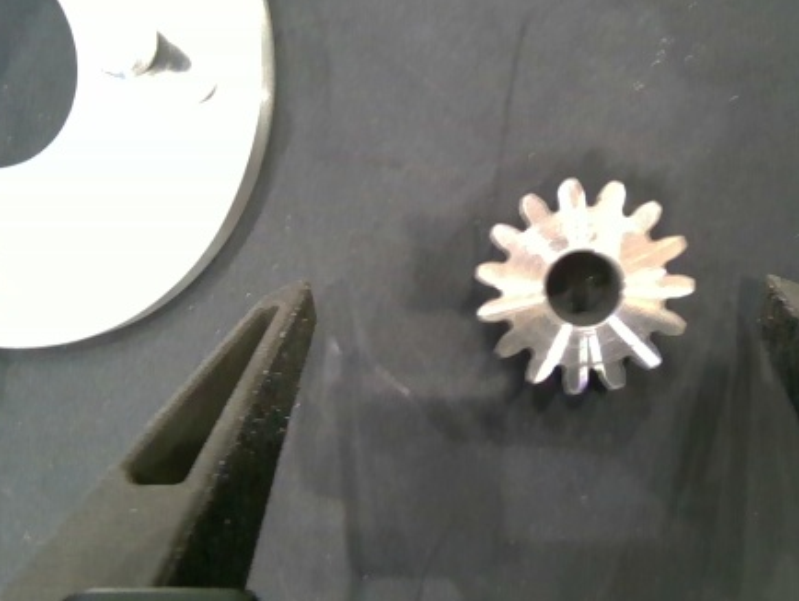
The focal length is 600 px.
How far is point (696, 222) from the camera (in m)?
0.14
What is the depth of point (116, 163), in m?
0.14
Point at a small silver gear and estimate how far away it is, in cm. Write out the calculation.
Pixel: (586, 286)
Edge pixels: (500, 290), (693, 280)
Size in pixels = √((693 - 500)² + (290 - 280)²) = 193 px
Real size ≈ 3.8 cm
Distance = focal length × real size / size in pixels = 600 × 3.8 / 193 = 11.8 cm
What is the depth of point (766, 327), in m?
0.12
